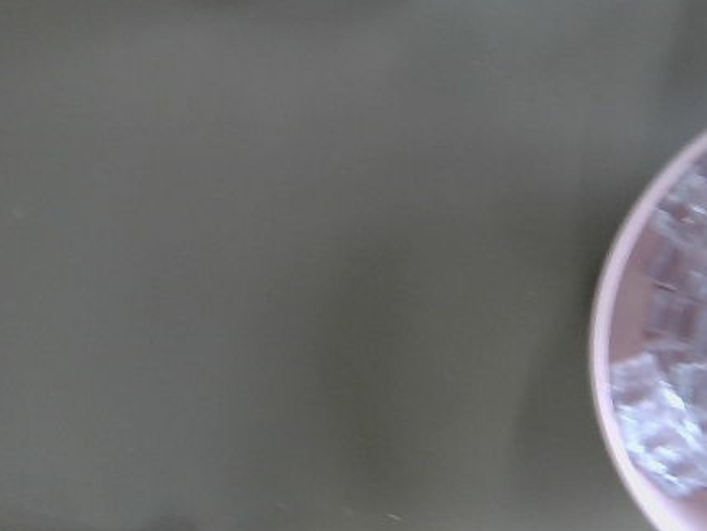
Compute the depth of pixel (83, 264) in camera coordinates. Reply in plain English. Pixel (83, 264) lies at roughly 0.393 metres from the camera.
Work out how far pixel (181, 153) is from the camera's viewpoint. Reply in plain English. In camera coordinates, pixel (181, 153) has a depth of 0.388 metres.
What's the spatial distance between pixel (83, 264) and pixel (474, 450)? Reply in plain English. As the crow flies, pixel (83, 264) to pixel (474, 450) is 0.217 metres.
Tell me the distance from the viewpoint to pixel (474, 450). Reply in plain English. The photo places pixel (474, 450) at a depth of 0.364 metres.
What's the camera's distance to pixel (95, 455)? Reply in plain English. Pixel (95, 455) lies at roughly 0.382 metres from the camera.
